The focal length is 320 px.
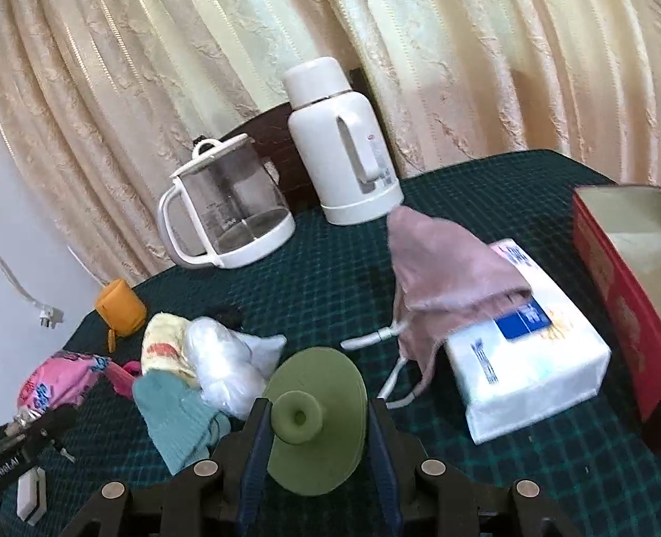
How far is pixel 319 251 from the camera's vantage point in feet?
1.394

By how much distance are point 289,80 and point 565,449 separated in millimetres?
479

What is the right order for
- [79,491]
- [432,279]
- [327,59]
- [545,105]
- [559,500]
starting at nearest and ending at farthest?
[559,500] → [432,279] → [79,491] → [327,59] → [545,105]

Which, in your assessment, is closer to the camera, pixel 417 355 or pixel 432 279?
pixel 432 279

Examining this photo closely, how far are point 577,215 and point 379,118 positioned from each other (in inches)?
17.11

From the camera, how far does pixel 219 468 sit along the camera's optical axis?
0.225 feet

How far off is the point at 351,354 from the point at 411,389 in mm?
64

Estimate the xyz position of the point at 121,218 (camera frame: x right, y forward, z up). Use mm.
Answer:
(-516, 681, 147)

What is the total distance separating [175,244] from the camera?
43.2cm

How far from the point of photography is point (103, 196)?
2.114ft

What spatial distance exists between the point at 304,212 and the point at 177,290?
0.866 ft

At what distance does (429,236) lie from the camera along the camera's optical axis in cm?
18.3

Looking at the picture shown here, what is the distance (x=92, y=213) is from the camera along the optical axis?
66.4cm

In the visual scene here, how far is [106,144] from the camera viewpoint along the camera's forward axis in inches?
22.63

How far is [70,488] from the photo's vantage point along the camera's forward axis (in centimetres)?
20.9

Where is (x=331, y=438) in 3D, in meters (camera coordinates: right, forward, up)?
(0.001, 0.106, -0.062)

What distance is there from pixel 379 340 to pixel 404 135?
0.461 m

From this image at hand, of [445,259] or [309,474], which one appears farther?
[445,259]

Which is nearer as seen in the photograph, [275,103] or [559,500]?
[559,500]

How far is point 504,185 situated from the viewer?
0.409 meters

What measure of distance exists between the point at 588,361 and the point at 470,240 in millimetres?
92

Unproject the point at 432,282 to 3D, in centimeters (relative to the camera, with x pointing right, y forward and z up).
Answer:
(6.0, 18.3, -0.7)

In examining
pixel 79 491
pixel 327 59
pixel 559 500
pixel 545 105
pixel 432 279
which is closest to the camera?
pixel 559 500
